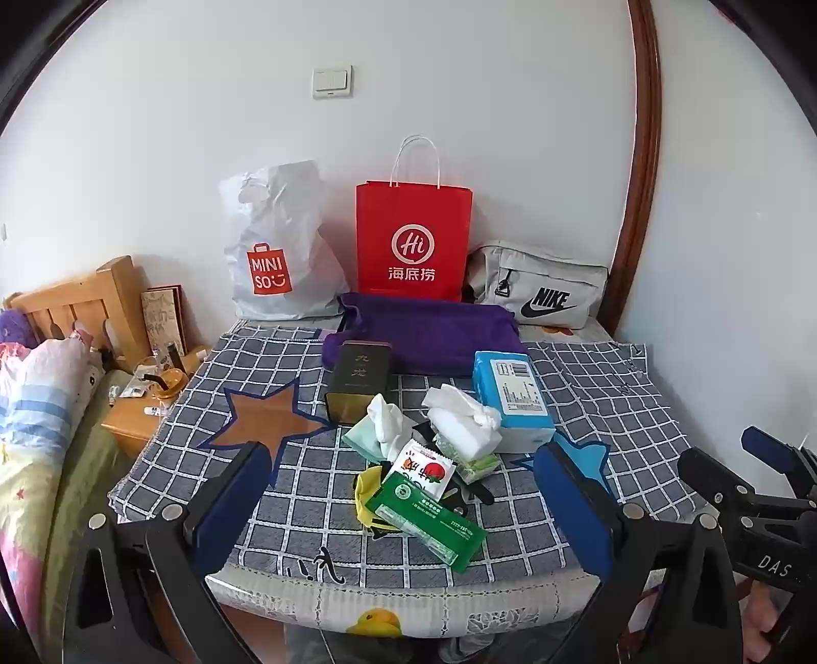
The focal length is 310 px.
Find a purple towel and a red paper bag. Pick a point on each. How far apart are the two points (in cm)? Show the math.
Purple towel: at (435, 337), depth ~ 60.7 cm
Red paper bag: at (412, 229), depth ~ 58.9 cm
Gap across the image ~ 22.0 cm
Depth gap = 60.7 - 58.9 = 1.8 cm
Total distance = sqrt(gap across the image**2 + depth gap**2) = sqrt(22.0**2 + 1.8**2) = 22.1 cm
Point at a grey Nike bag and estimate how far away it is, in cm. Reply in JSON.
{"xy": [546, 289], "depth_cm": 64.1}
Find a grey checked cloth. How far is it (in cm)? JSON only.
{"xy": [305, 531], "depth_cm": 29.2}
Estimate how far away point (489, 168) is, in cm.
62.1
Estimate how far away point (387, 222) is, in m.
0.582
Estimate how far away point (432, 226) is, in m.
0.585
